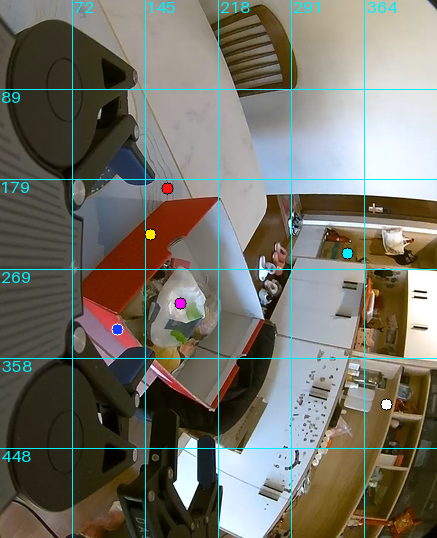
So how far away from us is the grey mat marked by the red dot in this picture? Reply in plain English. It's about 15.6 in away.
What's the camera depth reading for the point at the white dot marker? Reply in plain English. About 57.1 in from the camera.
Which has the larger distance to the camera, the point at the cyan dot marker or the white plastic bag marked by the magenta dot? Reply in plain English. That would be the point at the cyan dot marker.
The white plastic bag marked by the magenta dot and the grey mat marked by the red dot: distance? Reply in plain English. Around 7.7 in, point to point.
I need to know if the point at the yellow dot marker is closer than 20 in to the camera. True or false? True.
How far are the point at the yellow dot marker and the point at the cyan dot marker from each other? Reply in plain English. Roughly 103.4 in in a straight line.
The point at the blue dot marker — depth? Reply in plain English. 10.4 in or so.
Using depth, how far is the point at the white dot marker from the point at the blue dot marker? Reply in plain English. Somewhere around 86.3 in.
